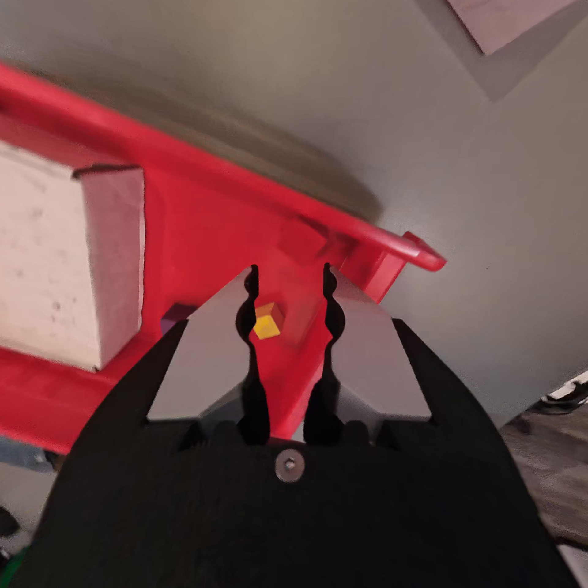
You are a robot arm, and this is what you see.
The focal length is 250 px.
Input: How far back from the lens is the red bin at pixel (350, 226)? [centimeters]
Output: Approximately 8 centimeters
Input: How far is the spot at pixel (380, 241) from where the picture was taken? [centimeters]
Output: Approximately 8 centimeters
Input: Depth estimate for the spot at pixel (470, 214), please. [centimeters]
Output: Approximately 16 centimeters
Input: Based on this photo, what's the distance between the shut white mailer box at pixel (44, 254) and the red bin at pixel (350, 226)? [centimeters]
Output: Approximately 18 centimeters
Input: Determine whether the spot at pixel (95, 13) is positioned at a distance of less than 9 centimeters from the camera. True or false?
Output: False
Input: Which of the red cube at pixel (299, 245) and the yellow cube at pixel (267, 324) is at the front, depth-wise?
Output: The red cube
